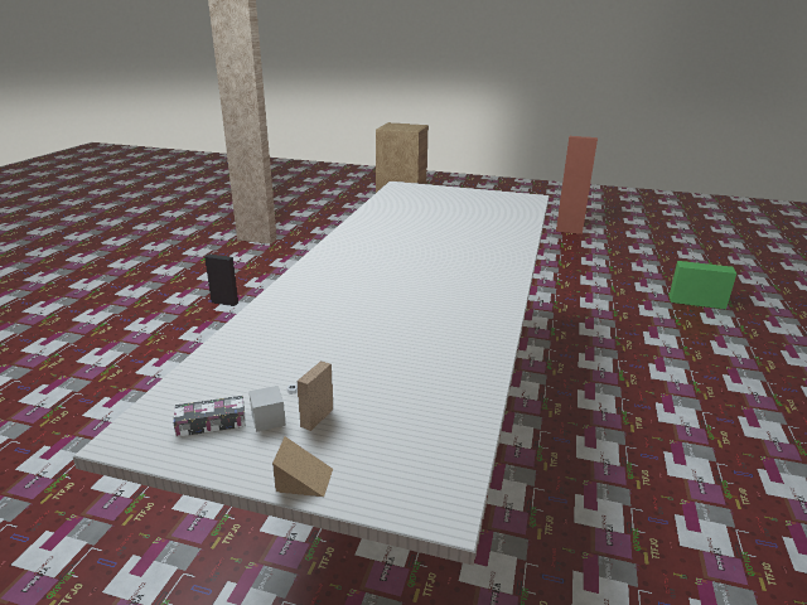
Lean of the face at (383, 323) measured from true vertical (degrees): 90
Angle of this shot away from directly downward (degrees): 63
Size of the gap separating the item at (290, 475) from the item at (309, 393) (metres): 0.088
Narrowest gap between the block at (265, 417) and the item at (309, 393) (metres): 0.028
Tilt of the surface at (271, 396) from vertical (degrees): 89
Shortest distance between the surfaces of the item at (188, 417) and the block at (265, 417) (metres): 0.012
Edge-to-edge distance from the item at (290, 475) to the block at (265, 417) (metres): 0.102
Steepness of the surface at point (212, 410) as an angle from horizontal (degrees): 2
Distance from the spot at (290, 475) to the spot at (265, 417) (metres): 0.171
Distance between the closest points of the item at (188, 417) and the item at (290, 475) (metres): 0.134
